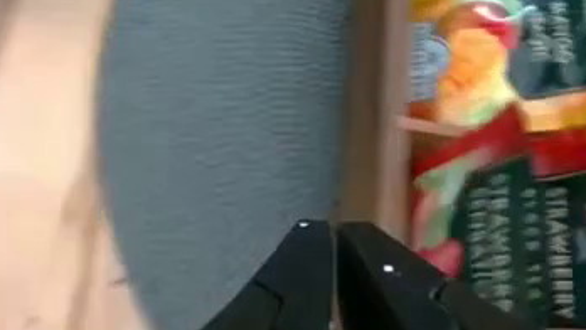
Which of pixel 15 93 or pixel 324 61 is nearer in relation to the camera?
pixel 15 93

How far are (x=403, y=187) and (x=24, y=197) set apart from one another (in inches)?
4.88

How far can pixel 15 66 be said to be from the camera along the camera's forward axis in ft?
0.64

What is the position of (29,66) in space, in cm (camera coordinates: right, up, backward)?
(-9.6, 3.6, -19.7)

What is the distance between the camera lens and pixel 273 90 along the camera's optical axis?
21.4 centimetres

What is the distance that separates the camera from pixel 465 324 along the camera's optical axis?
6.6cm

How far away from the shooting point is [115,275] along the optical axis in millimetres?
182

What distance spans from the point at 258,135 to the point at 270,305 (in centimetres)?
14.0

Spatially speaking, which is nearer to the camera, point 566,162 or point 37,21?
point 566,162

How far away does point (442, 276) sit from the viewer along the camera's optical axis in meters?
0.08

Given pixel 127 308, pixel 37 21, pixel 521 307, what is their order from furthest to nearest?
pixel 37 21 > pixel 127 308 > pixel 521 307

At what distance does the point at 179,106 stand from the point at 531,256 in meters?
0.13

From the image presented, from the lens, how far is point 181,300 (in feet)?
0.60

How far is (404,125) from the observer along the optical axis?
0.532 ft

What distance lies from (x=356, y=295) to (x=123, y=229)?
0.12m

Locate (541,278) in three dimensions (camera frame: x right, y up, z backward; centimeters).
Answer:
(6.2, -2.8, -14.0)

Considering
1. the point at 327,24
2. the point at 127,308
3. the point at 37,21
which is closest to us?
the point at 127,308

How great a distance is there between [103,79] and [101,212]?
0.05m

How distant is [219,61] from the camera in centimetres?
21.2

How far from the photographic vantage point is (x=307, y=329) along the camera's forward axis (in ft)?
0.21

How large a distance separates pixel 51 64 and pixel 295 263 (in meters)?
0.15

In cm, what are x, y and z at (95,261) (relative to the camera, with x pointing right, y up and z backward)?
(-6.5, -3.2, -18.2)

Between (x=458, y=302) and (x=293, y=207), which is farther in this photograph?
(x=293, y=207)
